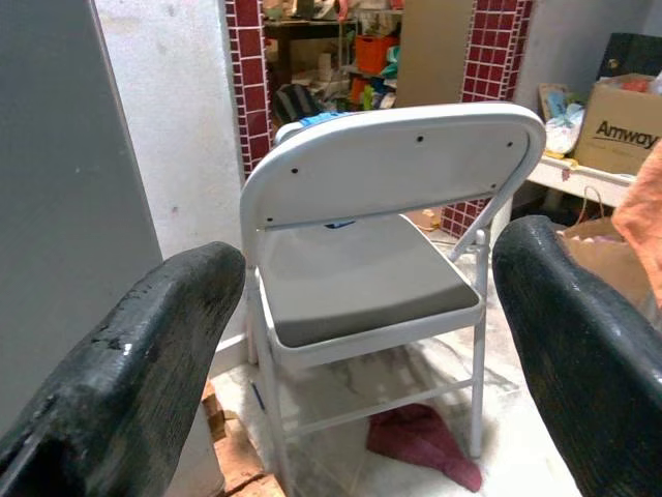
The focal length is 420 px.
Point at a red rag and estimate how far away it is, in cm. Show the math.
Pixel: (410, 434)
Opposite edges: (420, 465), (439, 417)
Span in pixels = sqrt((439 - 420)^2 + (465 - 417)^2) = 52 px
Actual span: about 11.9 cm
Depth = focal length * actual span / span in pixels = 420 * 11.9 / 52 = 96.1 cm
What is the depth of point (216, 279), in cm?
8.9
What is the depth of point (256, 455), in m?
0.72
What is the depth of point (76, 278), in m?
0.37
